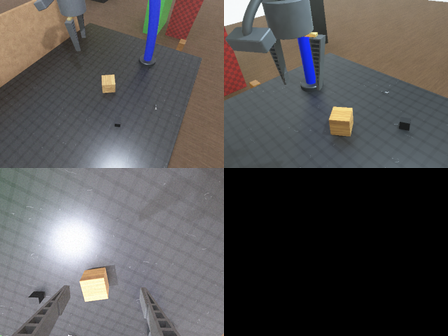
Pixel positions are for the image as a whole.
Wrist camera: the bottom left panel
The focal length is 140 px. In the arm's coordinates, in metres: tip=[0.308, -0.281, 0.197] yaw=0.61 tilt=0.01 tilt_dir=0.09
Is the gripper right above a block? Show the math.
Block: at (94, 284)
Where the gripper would land: (110, 243)
Error right in the picture ≈ -0.034 m
Error up in the picture ≈ -0.085 m
Picture right, in the arm's axes = (cos(yaw), sin(yaw)) = (cos(0.61), sin(0.61)) = (0.820, 0.573)
Picture up, in the arm's axes = (-sin(yaw), cos(yaw)) = (-0.573, 0.820)
Move = error right × picture right + error up × picture up = -0.034 × (0.820, 0.573) + (-0.085) × (-0.573, 0.820) = (0.021, -0.089) m
New position = tip + move = (0.308, -0.281) + (0.021, -0.089) = (0.329, -0.370) m
Length of the move = √(0.021² + (-0.089)²) = 0.091 m
Lined up (within 0.02 m)? 0.091 ≥ 0.02, so no
